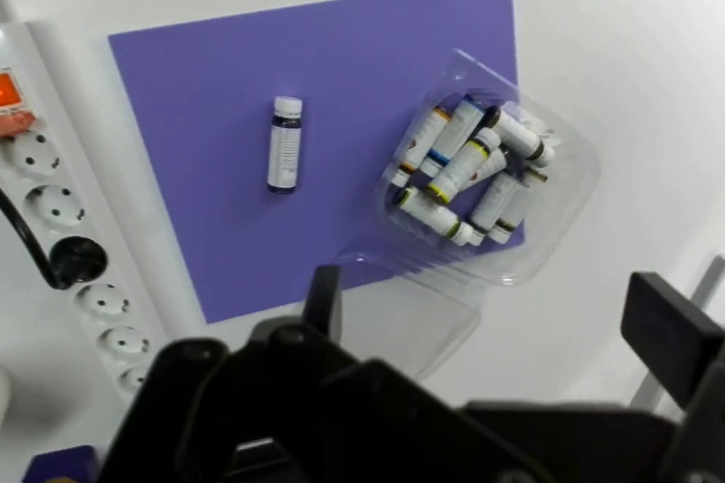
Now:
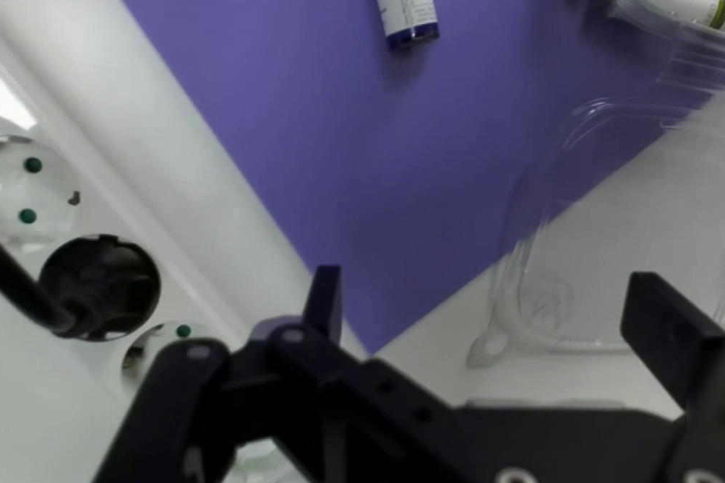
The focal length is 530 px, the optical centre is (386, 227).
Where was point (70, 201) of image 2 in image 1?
[78, 215]
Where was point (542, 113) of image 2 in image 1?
[347, 239]
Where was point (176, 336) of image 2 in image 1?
[104, 287]
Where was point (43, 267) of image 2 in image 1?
[55, 243]
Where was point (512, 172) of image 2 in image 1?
[318, 262]
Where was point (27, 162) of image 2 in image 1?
[64, 190]
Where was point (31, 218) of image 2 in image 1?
[57, 213]
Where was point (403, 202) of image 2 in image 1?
[251, 257]
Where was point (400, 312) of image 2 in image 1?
[229, 309]
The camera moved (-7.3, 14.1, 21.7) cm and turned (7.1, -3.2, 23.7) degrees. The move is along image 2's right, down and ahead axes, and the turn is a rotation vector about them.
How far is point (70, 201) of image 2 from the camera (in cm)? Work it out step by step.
In image 1: (78, 215)
Lens distortion: small
With the camera's turn undone = (78, 215) rotated by (-7.1, 3.2, -23.7) degrees = (144, 396)
Disparity in y = 396 - 201 = 195 px
Pixels from centre = 396 - 227 = 169 px
Depth = (focal length * move down - pixels from centre * move ahead) / disparity = (530 * 14.1 - 169 * 21.7) / 195 = (7473 - 3667.3) / 195 = 3805.7 / 195 = 19.5 cm
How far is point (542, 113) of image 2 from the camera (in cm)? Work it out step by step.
In image 1: (347, 239)
Lens distortion: small
With the camera's turn undone = (347, 239) rotated by (-7.1, 3.2, -23.7) degrees = (397, 312)
Disparity in y = 312 - 113 = 199 px
Pixels from centre = 312 - 227 = 85 px
Depth = (focal length * move down - pixels from centre * move ahead) / disparity = (530 * 14.1 - 85 * 21.7) / 199 = (7473 - 1844.5) / 199 = 5628.5 / 199 = 28.3 cm
